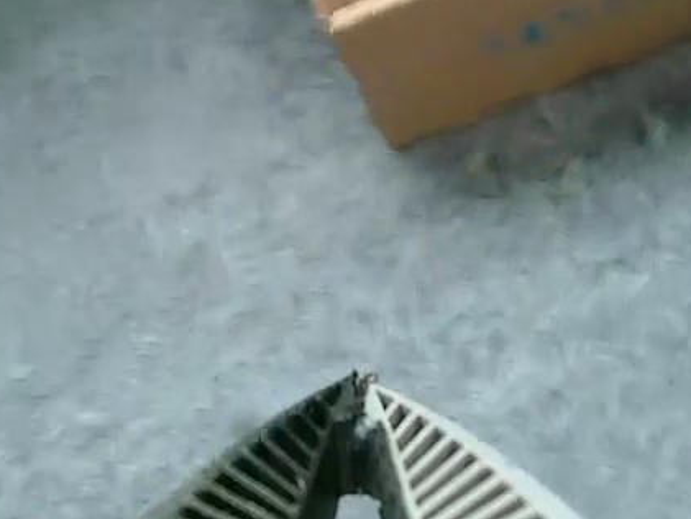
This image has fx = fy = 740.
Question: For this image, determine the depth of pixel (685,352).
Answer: It's roughly 161 millimetres from the lens.

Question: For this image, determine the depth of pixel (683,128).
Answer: It's roughly 185 millimetres from the lens.

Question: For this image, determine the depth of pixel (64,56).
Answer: It's roughly 283 millimetres from the lens.

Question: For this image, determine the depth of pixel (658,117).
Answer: It's roughly 189 millimetres from the lens.

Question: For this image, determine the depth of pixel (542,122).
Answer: It's roughly 201 millimetres from the lens.

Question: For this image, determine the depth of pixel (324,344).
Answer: It's roughly 193 millimetres from the lens.

